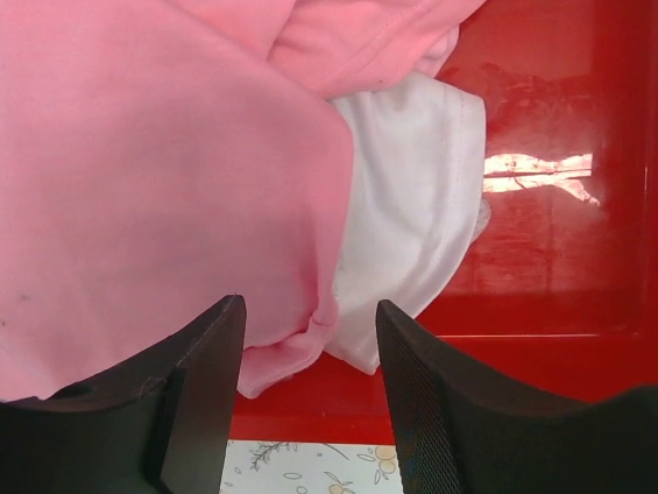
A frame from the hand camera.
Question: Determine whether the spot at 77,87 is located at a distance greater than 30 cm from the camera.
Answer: no

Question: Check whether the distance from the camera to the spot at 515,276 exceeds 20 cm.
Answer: yes

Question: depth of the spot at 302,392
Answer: about 21.1 cm

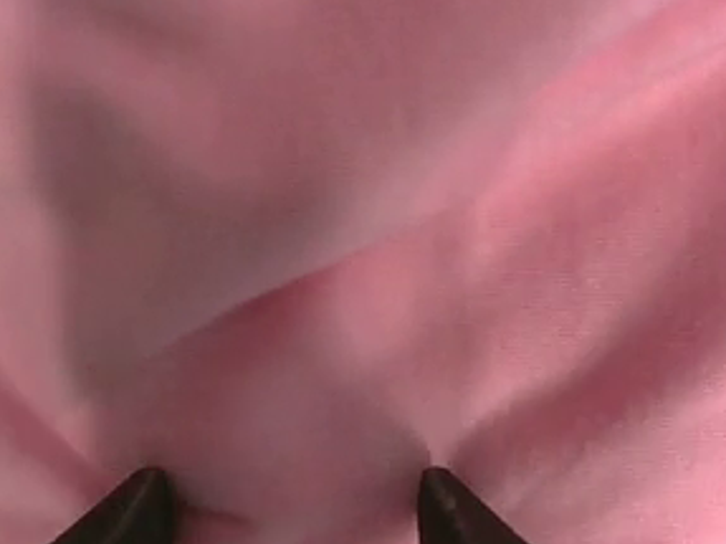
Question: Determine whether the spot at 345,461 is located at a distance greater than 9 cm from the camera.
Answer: yes

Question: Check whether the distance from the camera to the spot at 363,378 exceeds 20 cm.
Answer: no

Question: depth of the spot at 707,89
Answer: about 12.6 cm

